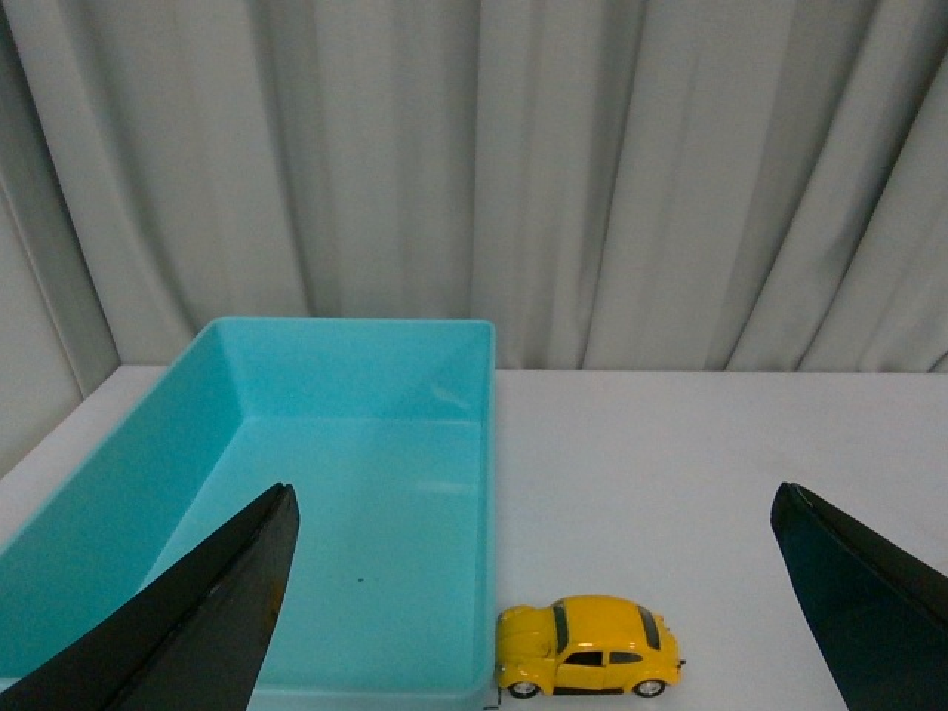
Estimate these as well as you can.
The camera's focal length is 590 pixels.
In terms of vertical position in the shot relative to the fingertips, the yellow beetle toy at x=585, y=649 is further down.
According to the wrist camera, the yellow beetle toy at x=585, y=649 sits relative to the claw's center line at 0.216 m down.
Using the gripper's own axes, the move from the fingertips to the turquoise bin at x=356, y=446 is 0.112 m left, 0.255 m down and 0.340 m forward.
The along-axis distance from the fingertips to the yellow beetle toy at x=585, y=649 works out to 0.116 m.
